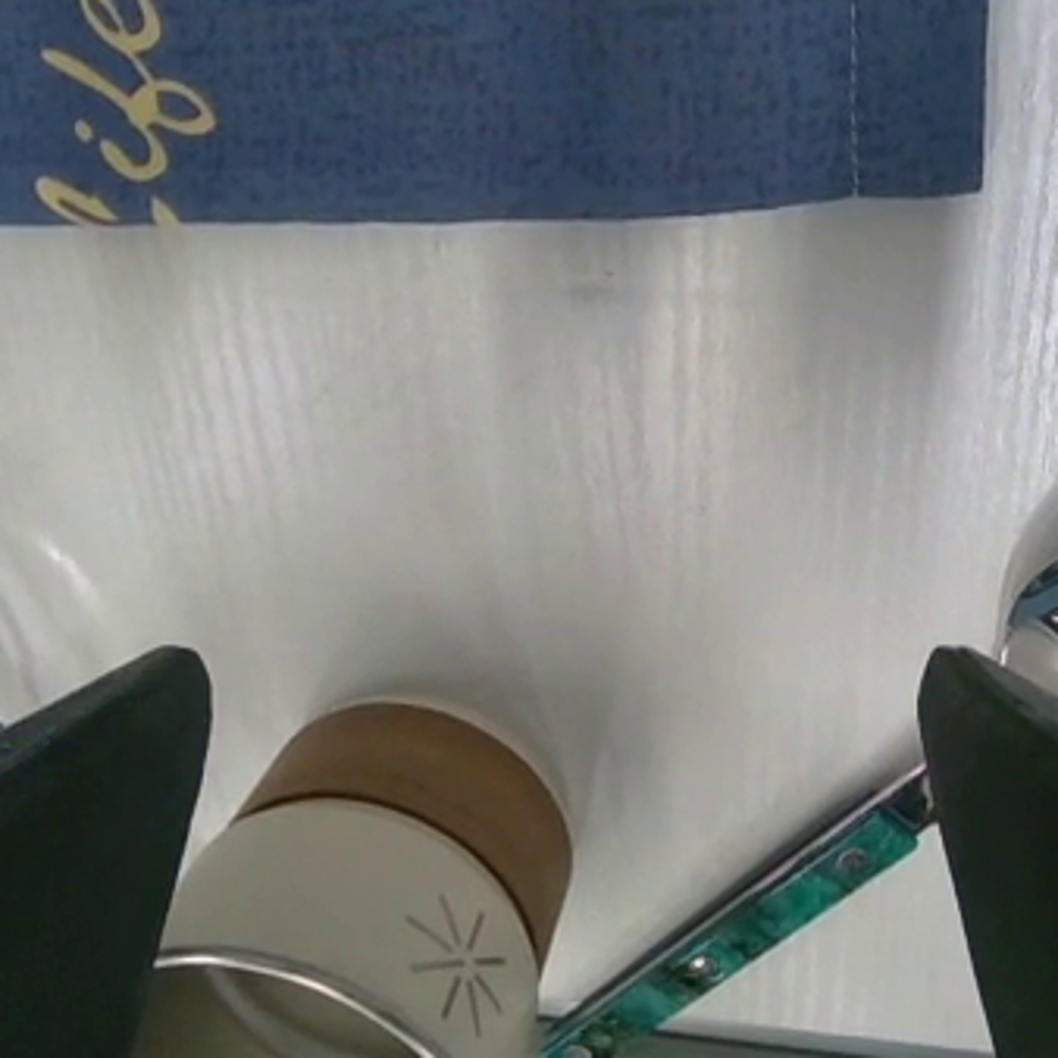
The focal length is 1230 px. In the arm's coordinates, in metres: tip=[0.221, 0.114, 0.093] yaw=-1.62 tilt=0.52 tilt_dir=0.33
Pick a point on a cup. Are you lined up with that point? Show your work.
Cup: at (374, 862)
Going straight down, the gripper lands at: (659, 437)
Offset right in the image ≈ -0.040 m
Offset up in the image ≈ -0.064 m
Image right, in the arm's axes = (cos(yaw), sin(yaw)) = (cos(-1.62), sin(-1.62)) = (-0.049, -0.999)
Image up, in the arm's axes = (-sin(yaw), cos(yaw)) = (0.999, -0.049)
Move = offset right * image right + offset up * image up = -0.040 * (-0.049, -0.999) + (-0.064) * (0.999, -0.049) = (-0.062, 0.043) m
New position = tip + move = (0.221, 0.114) + (-0.062, 0.043) = (0.159, 0.157) m
Distance to move = sqrt((-0.062)^2 + 0.043^2) = 0.075 m
Lined up (within 0.02 m)? 0.075 >= 0.02, so no
